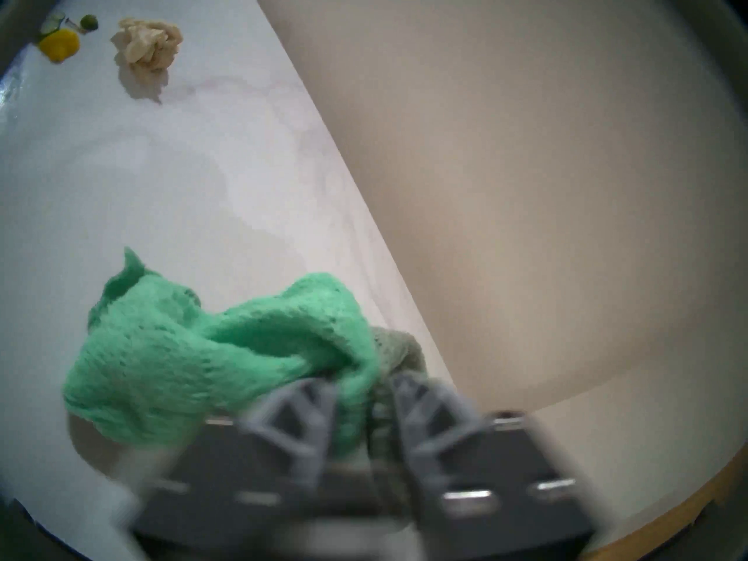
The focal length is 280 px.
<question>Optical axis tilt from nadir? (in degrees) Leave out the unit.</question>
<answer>75</answer>
